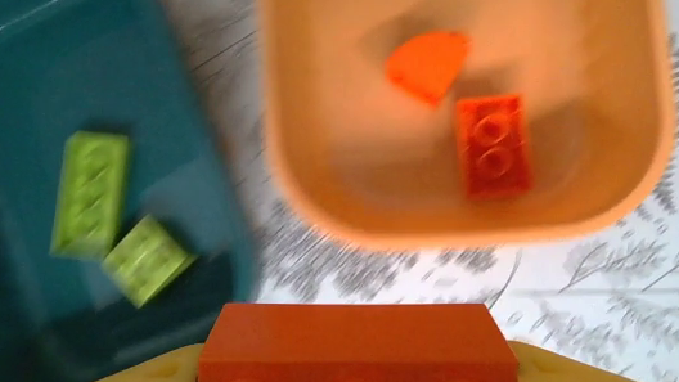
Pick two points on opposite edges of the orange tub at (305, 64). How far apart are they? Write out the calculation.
Real size ≈ 16.3 cm
Edge pixels: (262, 62), (669, 54)
Size in pixels = √((669 - 262)² + (62 - 54)²) = 407 px
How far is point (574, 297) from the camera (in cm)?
25.3
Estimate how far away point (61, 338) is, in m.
0.279
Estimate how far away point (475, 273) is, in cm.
26.0
